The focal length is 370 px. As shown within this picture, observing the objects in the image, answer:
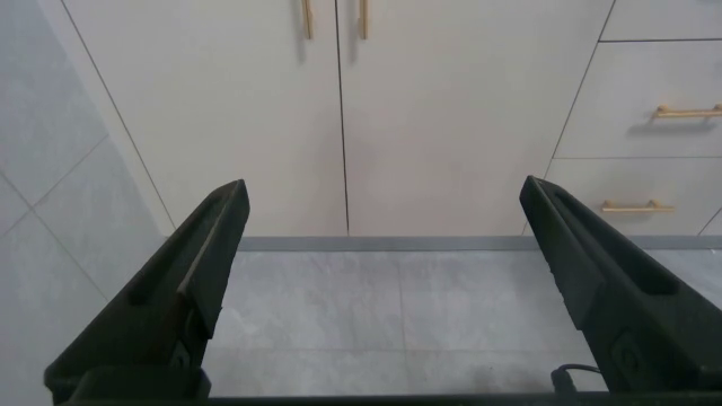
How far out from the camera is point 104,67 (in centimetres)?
59.5

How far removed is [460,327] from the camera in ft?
2.767

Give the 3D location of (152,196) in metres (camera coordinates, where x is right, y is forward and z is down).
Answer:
(-0.453, 0.788, -0.017)

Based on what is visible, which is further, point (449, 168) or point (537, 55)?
point (449, 168)

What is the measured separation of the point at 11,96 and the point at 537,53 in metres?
0.780

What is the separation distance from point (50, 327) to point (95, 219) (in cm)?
18.7

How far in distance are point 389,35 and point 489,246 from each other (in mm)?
651

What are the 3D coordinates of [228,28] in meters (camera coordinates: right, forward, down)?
(-0.206, 0.564, -0.274)

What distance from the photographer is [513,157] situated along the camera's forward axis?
74.3 cm

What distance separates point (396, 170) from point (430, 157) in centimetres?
7.5

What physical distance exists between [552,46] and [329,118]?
0.393 metres

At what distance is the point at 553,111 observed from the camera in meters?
0.670

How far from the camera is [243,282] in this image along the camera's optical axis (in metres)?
0.935

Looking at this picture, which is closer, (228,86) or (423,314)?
(228,86)

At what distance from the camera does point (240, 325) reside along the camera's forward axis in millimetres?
852

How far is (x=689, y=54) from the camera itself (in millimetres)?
611

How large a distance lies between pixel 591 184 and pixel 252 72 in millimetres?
738

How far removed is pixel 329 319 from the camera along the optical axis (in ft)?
2.830

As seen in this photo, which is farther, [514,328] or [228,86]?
[514,328]

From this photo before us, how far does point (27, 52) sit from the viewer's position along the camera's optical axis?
50.9cm

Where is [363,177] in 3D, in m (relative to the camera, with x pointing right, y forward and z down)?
(0.007, 0.773, -0.058)
